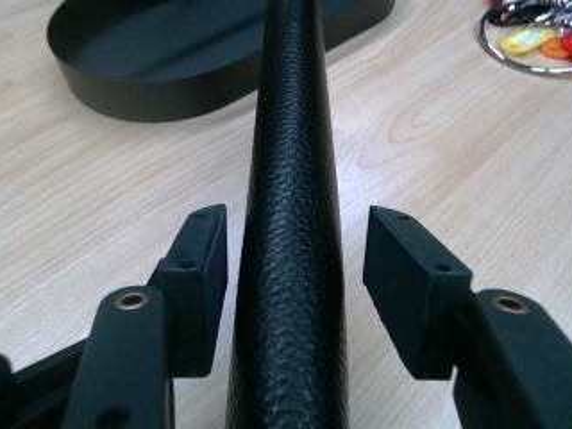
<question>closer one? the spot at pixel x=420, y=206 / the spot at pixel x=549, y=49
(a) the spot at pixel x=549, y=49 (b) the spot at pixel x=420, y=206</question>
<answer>b</answer>
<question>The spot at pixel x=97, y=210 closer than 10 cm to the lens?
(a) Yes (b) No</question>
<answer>b</answer>
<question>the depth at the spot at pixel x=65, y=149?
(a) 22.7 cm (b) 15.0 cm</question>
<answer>a</answer>
